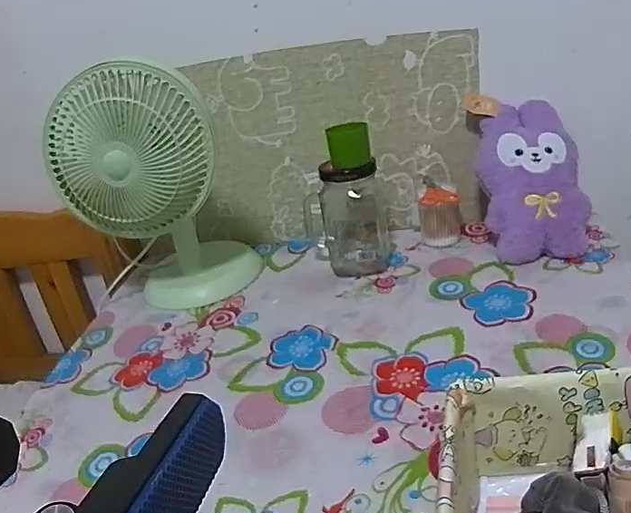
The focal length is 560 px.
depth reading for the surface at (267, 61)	75.3 cm.
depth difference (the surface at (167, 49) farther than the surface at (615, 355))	29.8 cm.
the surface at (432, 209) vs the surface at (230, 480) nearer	The surface at (230, 480).
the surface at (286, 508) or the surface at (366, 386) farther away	The surface at (366, 386).
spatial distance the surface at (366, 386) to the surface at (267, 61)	47.7 cm.
